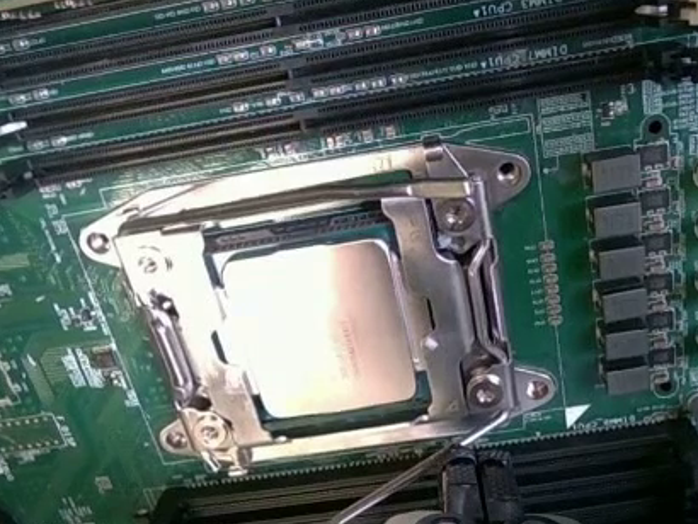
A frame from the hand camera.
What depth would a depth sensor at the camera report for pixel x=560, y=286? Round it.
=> 15 cm
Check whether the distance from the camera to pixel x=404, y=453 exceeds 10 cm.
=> yep
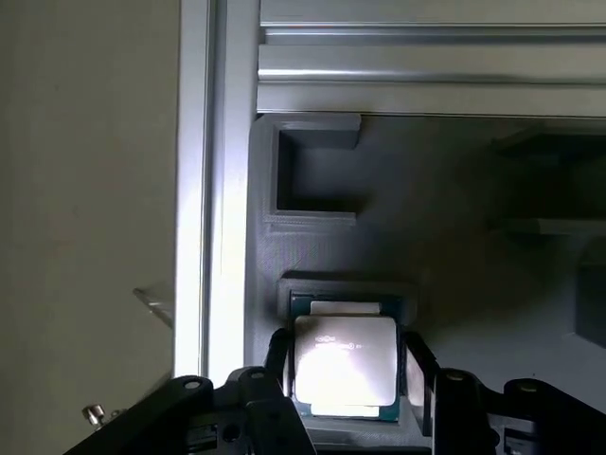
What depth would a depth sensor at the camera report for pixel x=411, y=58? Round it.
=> 16 cm
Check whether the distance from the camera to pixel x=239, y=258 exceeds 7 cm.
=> yep
